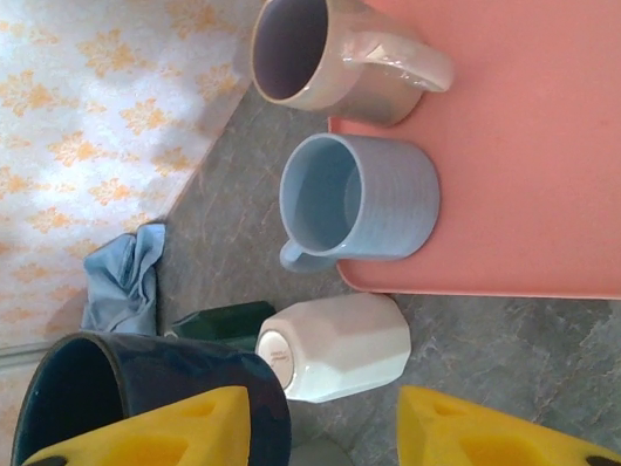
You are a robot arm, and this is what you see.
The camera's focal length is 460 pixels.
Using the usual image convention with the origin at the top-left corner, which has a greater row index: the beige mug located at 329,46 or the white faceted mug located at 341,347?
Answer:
The white faceted mug.
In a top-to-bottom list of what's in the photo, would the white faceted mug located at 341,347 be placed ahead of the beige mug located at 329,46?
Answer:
No.
